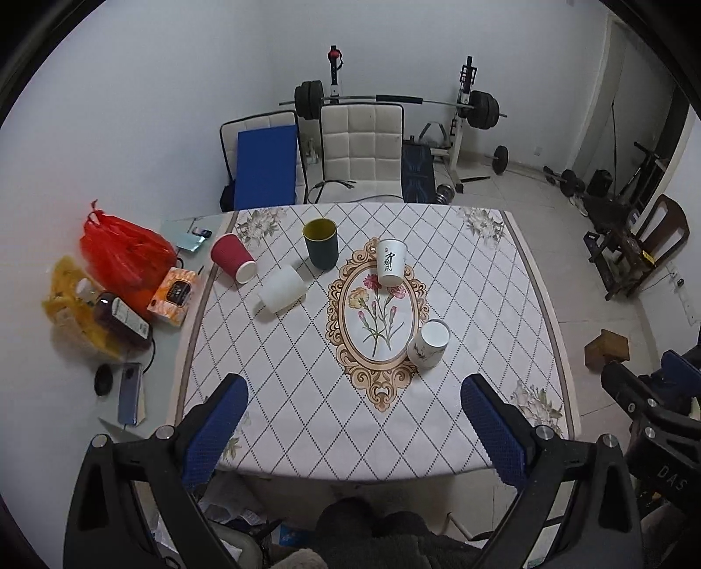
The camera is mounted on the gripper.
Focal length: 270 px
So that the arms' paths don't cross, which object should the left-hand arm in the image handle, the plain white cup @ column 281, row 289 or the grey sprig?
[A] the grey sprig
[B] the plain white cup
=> [B] the plain white cup
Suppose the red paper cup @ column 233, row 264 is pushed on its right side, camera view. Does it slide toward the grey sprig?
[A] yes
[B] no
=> [B] no
